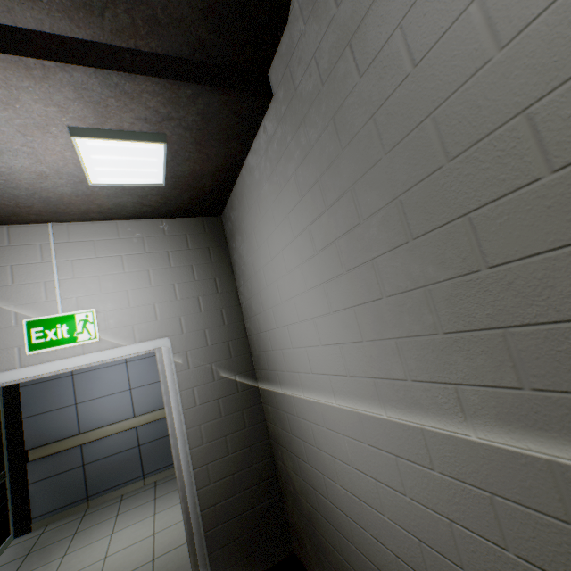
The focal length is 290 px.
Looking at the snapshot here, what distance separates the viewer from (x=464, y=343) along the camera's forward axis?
2.93ft

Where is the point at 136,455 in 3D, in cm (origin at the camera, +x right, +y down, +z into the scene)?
(-260, 296, 497)

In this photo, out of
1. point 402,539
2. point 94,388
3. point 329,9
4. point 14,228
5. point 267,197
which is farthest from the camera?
point 94,388

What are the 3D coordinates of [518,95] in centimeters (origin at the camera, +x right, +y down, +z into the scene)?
(56, -45, 68)

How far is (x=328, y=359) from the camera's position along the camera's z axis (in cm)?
161

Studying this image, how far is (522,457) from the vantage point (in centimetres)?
79

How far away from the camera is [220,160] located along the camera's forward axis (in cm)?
220

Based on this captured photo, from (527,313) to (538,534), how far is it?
620 millimetres

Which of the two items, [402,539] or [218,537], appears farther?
[218,537]

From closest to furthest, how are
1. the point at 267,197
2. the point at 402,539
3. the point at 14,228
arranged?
the point at 402,539 < the point at 267,197 < the point at 14,228

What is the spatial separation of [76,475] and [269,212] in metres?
5.49

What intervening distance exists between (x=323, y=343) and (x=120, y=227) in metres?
2.25

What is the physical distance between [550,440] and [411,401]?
0.43m

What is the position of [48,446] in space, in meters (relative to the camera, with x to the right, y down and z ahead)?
(-3.74, 2.54, 4.50)

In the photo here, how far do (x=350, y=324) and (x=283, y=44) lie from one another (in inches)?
60.7

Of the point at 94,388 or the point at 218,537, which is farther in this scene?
the point at 94,388

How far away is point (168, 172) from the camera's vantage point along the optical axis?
2191 mm

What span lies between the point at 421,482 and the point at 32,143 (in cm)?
261

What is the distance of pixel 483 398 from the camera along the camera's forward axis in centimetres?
86

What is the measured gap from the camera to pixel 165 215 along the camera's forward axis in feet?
9.28

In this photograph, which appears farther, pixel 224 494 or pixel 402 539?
pixel 224 494

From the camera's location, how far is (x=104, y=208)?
96.7 inches

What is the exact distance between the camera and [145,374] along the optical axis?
17.4 ft
